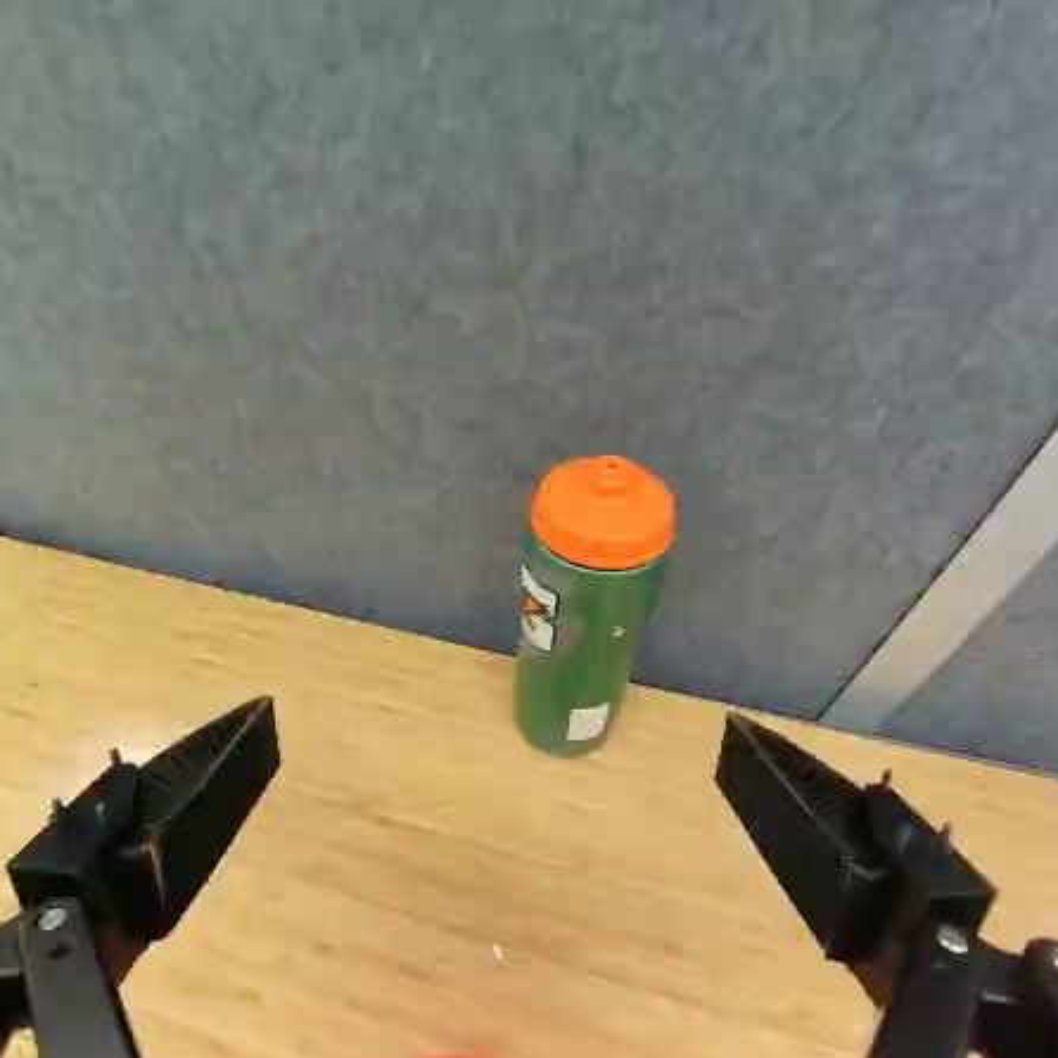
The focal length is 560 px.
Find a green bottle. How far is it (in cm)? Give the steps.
Location: (584, 653)
Opposite edges: (521, 597), (648, 614)
Span in pixels = sqrt((648 - 521)^2 + (614 - 597)^2) = 128 px
Physical span ≈ 6.7 cm
Depth = focal length * physical span / span in pixels = 560 * 6.7 / 128 = 29.3 cm
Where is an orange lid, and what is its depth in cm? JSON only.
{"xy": [603, 513], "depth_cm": 26.3}
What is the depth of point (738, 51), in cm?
20.6
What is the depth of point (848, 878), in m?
0.115
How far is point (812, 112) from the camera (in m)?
0.213
